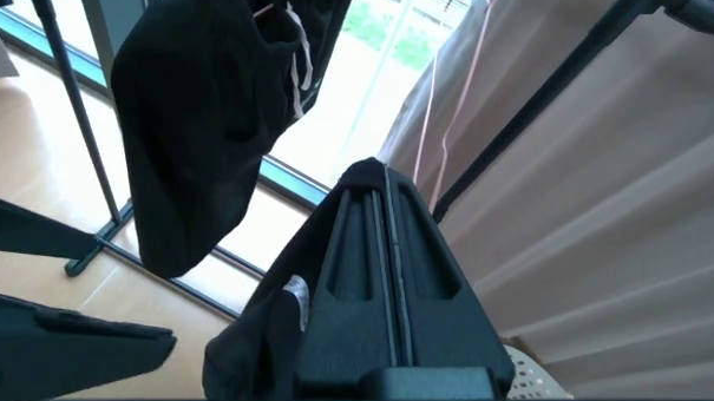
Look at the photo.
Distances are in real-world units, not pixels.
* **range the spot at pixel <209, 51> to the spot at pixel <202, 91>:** 0.044 metres
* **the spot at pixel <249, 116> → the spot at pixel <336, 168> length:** 0.919 metres
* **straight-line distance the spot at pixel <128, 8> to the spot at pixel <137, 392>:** 1.067 metres
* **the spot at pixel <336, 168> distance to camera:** 1.393 metres
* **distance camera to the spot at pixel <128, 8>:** 1.073 metres
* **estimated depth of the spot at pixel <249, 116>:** 0.477 metres
